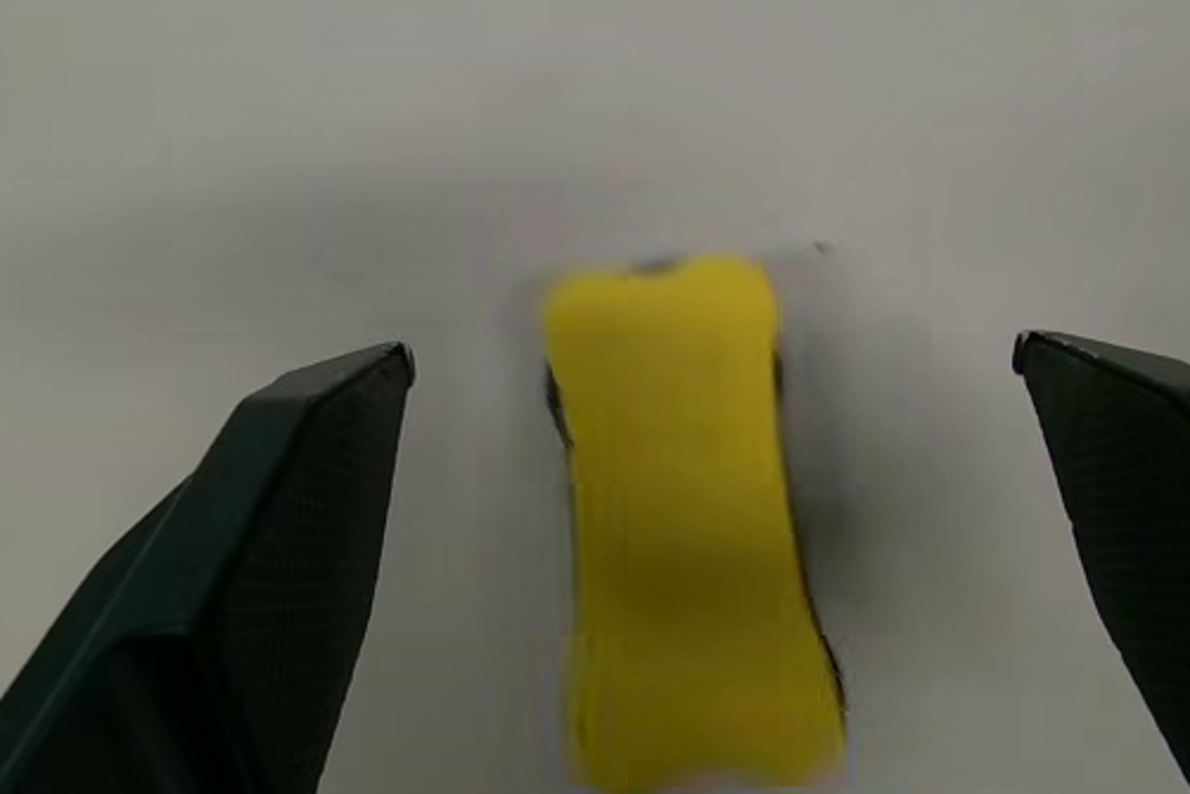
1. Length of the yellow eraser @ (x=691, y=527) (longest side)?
In the real world, the longest dimension of the yellow eraser @ (x=691, y=527) is about 6.6 cm.
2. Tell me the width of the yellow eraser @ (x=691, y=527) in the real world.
Side to side, the width of the yellow eraser @ (x=691, y=527) is about 2.8 cm.
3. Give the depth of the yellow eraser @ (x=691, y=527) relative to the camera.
Seen from the camera, the yellow eraser @ (x=691, y=527) lies at a depth of 12.0 cm.
